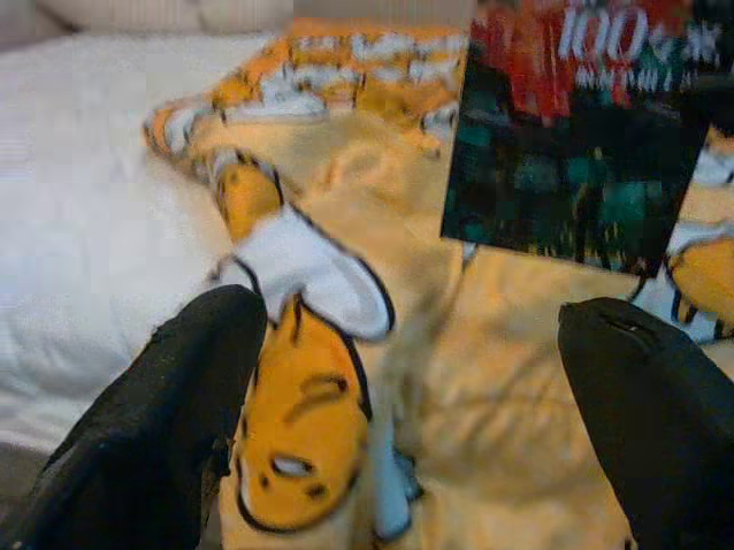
### Please tell me the depth of the point at <29, 245> as seen from the camera.
The camera is 54.3cm from the point at <29, 245>.

### Could you estimate how far the point at <645, 46> is from the camera?
Estimated at 25.8cm.

### Would you say the point at <471, 298> or the point at <595, 17> is farther from the camera?
The point at <471, 298>, it's more distant.

### Who's closer to the camera, the point at <563, 320> or the point at <343, 56>?
Looks like the point at <563, 320>.

### Compute the depth of the point at <567, 22> in camera coordinates.
Estimated at 27.2cm.

